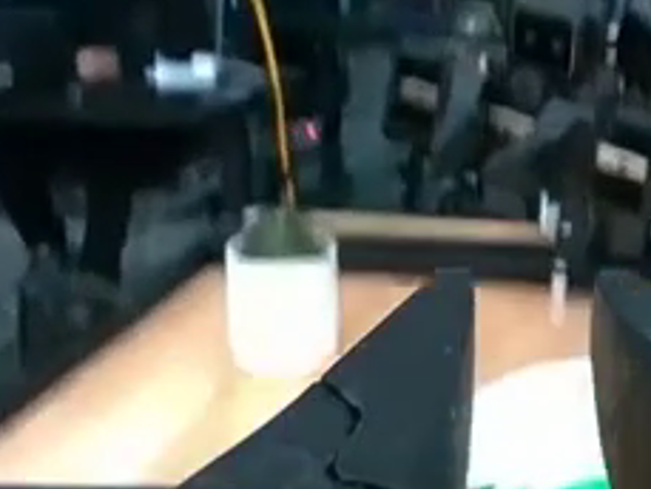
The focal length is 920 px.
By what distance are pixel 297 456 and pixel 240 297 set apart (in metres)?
0.57

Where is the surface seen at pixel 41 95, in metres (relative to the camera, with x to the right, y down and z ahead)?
(-0.661, -0.356, 2.241)

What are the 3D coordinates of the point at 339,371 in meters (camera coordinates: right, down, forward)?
(0.001, 0.010, 0.079)

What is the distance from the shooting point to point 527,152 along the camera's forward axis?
0.52 meters

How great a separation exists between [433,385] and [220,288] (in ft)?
2.38

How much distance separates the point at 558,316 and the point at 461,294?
62.8cm

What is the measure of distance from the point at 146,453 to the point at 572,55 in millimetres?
342

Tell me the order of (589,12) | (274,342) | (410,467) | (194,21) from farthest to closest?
(194,21) → (274,342) → (589,12) → (410,467)

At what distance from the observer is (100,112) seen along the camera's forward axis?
2.07m

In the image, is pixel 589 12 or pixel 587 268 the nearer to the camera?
pixel 589 12

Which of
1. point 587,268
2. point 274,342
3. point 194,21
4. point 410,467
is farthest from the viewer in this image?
point 194,21

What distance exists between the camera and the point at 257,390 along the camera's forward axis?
0.61m

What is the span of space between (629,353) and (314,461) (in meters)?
0.04

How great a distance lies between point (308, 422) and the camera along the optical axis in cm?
7.0

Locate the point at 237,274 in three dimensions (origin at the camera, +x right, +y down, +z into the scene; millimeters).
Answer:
(-56, 19, 630)

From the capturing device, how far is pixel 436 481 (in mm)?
68

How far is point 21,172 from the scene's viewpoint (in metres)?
2.79

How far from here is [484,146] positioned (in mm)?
568

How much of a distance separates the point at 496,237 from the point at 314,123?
2832 mm

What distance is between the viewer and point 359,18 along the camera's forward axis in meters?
3.49

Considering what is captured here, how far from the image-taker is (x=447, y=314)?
3.59 inches

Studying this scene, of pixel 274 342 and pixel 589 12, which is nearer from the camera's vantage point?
pixel 589 12

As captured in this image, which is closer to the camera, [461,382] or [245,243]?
[461,382]
